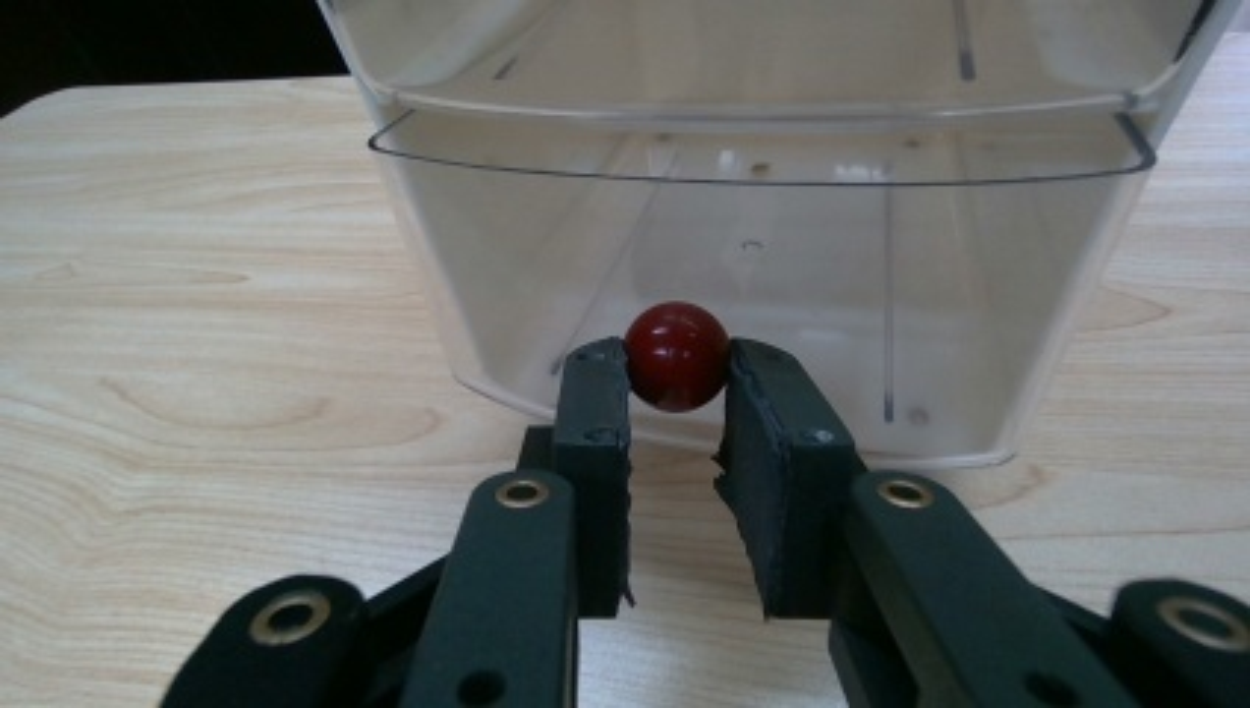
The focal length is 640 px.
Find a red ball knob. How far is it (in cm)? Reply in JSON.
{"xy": [673, 337], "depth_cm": 10.3}
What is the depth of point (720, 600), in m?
0.152
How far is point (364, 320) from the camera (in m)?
0.240
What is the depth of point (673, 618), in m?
0.150
